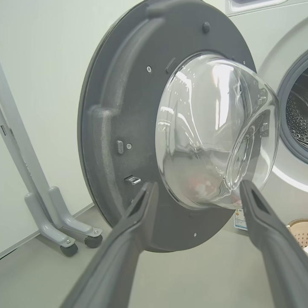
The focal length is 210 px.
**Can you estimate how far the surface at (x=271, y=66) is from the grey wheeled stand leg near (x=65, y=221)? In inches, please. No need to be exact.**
approx. 31 in

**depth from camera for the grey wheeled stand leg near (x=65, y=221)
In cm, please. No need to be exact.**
approx. 75 cm

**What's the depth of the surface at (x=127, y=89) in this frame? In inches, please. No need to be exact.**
approx. 9 in

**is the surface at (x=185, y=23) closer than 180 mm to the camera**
nope

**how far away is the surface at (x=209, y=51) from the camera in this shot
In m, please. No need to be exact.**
approx. 0.29 m

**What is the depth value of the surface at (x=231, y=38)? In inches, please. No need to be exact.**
approx. 13 in

